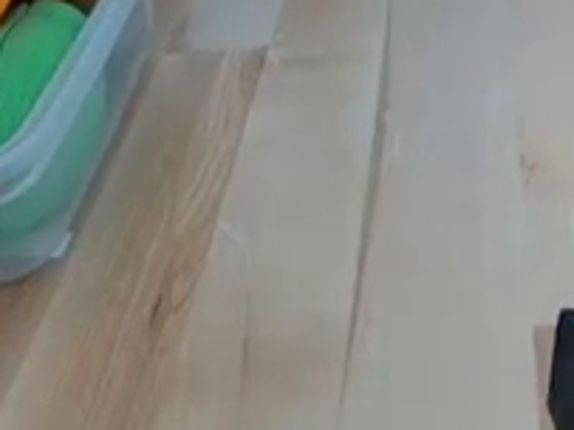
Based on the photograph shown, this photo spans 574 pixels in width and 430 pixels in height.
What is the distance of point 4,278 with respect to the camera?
0.27m

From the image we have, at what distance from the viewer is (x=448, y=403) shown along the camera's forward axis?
0.710 ft

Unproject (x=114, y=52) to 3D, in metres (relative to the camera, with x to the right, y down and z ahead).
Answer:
(-0.059, -0.055, 0.306)

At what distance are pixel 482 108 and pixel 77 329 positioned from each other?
146 millimetres

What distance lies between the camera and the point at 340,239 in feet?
0.87

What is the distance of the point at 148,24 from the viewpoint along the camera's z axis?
1.227 ft

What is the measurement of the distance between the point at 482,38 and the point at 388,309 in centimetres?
13.6

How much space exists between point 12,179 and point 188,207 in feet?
0.22

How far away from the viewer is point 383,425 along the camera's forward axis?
0.21 metres

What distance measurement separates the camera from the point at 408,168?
11.21 inches

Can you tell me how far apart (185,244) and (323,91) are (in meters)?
0.09

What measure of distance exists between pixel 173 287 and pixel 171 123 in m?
0.09

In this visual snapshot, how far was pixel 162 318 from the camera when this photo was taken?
252 millimetres

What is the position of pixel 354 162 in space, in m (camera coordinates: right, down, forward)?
(0.020, -0.016, 0.292)

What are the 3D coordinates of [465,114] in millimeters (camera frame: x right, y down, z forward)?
(56, -32, 302)

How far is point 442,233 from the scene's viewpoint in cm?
26.0

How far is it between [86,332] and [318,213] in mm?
76

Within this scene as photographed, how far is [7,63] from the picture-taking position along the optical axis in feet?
0.91
